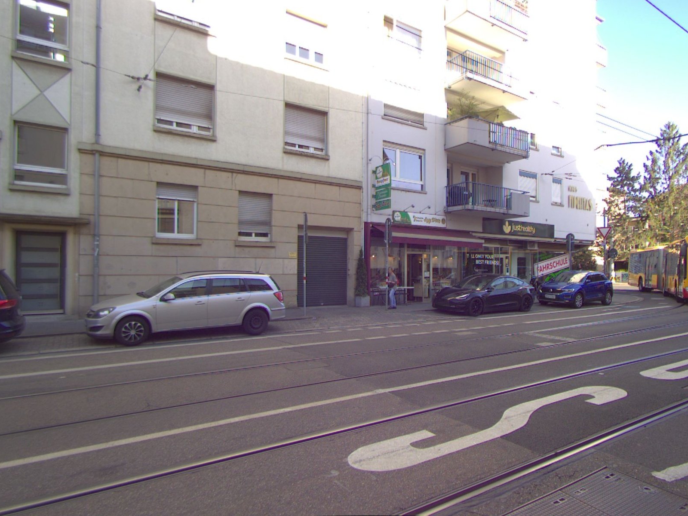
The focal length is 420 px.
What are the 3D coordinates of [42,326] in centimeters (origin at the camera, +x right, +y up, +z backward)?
(-714, -157, -1056)

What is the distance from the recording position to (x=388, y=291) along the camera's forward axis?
1582 cm

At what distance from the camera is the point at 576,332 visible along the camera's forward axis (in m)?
9.29

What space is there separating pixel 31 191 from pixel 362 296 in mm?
10564

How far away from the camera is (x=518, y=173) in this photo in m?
22.2

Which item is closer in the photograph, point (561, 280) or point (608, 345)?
point (608, 345)

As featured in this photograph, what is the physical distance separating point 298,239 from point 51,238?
24.2 feet

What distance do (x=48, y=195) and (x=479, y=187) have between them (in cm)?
1834

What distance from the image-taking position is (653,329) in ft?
31.8

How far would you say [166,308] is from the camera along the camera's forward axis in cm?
968

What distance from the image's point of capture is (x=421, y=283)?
19.1 m

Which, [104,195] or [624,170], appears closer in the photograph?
[104,195]

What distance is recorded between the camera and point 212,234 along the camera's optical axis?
552 inches

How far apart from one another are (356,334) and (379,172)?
28.4 ft

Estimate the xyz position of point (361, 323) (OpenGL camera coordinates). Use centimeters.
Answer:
(53, -179, -1205)

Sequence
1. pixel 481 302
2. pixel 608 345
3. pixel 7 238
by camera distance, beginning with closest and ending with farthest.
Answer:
pixel 608 345 → pixel 7 238 → pixel 481 302

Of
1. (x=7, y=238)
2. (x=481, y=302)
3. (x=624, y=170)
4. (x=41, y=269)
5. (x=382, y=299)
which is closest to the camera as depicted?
(x=7, y=238)

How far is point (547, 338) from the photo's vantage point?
8.49 metres

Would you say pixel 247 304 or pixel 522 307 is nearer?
pixel 247 304

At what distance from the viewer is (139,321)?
9.42 m

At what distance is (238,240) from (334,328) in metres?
5.24

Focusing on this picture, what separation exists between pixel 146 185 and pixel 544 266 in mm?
22377

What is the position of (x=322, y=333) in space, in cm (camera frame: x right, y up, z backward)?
(-50, -173, -1006)
